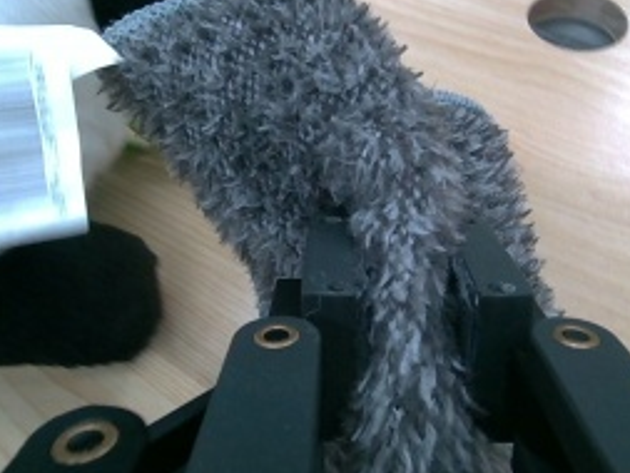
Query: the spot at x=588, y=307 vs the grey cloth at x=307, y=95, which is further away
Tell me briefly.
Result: The spot at x=588, y=307.
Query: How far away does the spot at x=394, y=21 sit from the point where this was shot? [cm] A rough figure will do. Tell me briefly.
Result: 28 cm or so.
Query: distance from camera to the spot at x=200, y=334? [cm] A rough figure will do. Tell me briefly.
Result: Roughly 20 cm.
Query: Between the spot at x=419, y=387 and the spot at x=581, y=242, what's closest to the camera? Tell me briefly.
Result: It's the spot at x=419, y=387.
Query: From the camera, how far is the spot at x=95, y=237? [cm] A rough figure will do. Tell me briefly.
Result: That's 18 cm.
